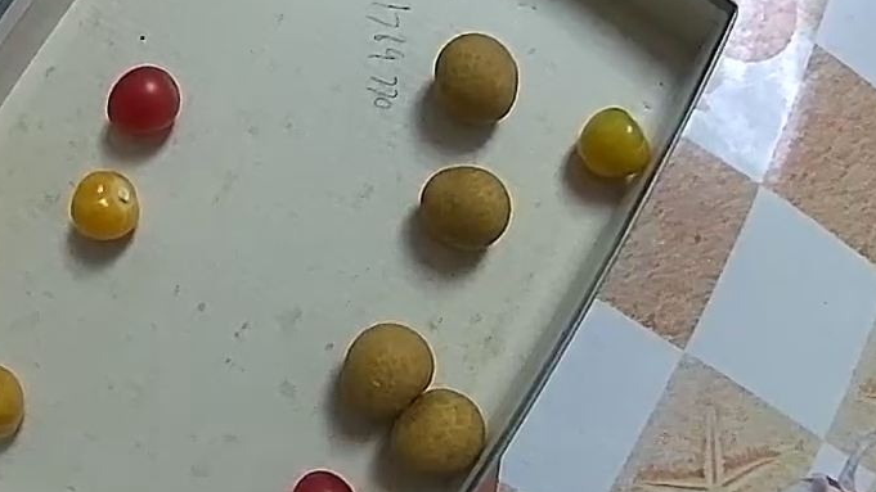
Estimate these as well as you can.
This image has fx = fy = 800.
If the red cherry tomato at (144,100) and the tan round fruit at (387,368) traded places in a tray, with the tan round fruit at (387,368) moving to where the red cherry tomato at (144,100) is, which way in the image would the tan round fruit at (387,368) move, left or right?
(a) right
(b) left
b
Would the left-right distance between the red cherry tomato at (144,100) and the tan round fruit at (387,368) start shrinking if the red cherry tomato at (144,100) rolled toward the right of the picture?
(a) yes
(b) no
a
